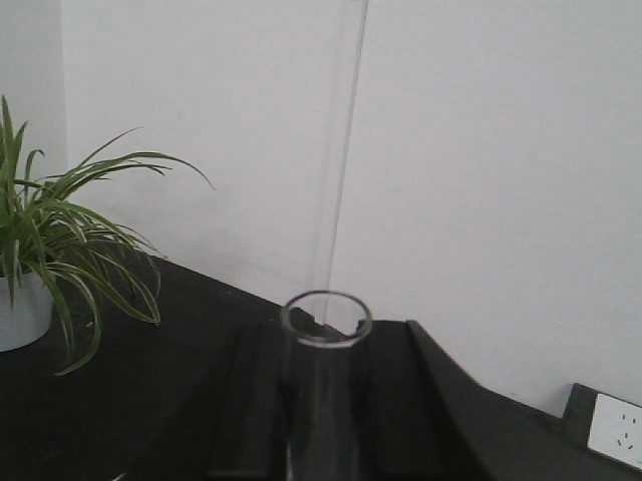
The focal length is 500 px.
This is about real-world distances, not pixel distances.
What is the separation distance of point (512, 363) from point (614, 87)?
0.434m

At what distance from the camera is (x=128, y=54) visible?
105.4cm

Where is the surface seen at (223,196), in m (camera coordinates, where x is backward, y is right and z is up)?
(-1.013, -0.193, 0.061)

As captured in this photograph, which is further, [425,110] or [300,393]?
[425,110]

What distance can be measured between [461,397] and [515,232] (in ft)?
2.355

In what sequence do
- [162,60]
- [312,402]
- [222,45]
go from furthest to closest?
1. [162,60]
2. [222,45]
3. [312,402]

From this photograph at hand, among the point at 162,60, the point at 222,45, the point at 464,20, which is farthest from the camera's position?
the point at 162,60

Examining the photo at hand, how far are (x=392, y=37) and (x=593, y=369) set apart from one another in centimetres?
58.6

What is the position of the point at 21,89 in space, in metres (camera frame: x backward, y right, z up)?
(-1.097, -0.650, 0.303)

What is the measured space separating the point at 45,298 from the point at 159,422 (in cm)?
29.1

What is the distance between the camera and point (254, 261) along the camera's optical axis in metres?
1.011

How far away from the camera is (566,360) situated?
752 mm

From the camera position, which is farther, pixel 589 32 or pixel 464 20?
pixel 464 20

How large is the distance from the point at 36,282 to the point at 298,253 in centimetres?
43.5

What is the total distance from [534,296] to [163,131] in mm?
786

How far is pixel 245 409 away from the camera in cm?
8.7

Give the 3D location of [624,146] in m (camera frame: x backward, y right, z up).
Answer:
(-0.657, 0.407, 0.106)

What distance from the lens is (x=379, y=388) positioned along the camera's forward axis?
0.094 m

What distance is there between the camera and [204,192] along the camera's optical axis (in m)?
1.036

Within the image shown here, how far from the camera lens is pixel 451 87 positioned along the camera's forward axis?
0.747 meters

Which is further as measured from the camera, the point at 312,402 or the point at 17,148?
the point at 17,148

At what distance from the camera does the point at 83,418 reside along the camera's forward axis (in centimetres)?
64.3

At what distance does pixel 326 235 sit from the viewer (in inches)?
35.82
